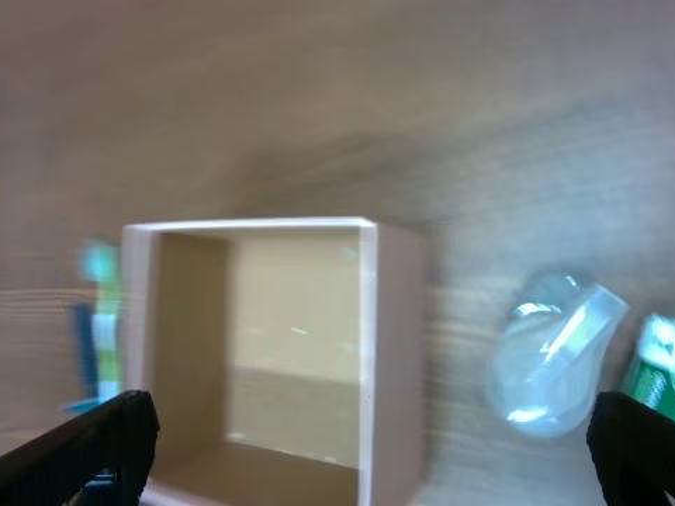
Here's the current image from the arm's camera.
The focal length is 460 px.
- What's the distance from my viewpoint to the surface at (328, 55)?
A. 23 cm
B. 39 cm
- B.
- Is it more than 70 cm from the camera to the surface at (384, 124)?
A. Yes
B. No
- B.
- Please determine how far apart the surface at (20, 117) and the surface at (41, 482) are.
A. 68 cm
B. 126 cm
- A.
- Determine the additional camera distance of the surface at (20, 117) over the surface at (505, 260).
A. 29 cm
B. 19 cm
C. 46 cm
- A.
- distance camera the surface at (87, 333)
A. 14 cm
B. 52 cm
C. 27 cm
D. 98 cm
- B.
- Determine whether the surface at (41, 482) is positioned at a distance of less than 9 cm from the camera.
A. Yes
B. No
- A.
